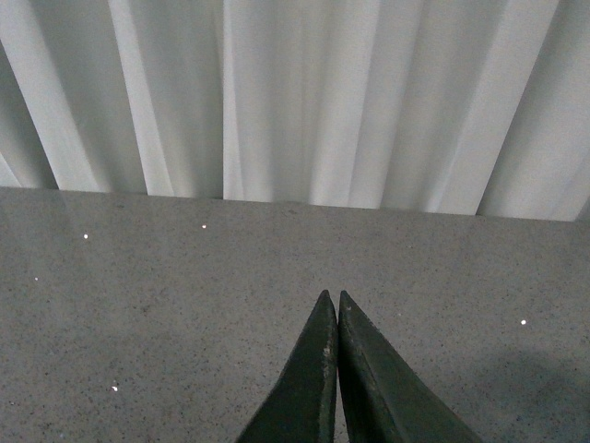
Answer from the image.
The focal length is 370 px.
What's the depth of the point at (513, 289) in this frame?
roughly 47.5 cm
What's the depth of the point at (19, 154) in this frame?
roughly 60.9 cm
What's the depth of the point at (501, 413) in this frame?
roughly 33.5 cm
What's the depth of the point at (290, 252) in this frame?
roughly 52.6 cm
What's the depth of the point at (275, 232) in this frame?
roughly 56.8 cm
What's the depth of the point at (133, 53) in this frame?
roughly 47.5 cm
depth from camera for the point at (135, 406)
roughly 32.5 cm
Say how far the point at (513, 289) is from the point at (501, 413).
roughly 19.2 cm
